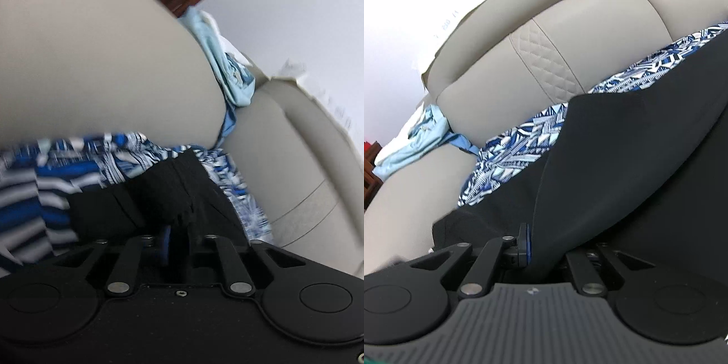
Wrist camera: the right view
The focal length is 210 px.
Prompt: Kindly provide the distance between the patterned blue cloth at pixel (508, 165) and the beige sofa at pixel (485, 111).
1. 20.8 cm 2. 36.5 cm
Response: 1

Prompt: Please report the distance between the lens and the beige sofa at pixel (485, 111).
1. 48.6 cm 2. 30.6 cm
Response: 1

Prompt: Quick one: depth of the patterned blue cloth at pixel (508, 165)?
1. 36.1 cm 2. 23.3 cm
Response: 1

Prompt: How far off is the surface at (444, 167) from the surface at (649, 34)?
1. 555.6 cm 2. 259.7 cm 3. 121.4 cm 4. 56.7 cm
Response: 4

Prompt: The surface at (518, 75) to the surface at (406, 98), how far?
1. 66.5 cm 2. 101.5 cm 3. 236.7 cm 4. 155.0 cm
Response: 1

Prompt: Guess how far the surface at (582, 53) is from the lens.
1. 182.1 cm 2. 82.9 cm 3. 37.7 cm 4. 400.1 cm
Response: 3

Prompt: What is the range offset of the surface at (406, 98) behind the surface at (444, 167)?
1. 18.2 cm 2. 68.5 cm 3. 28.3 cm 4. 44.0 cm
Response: 3

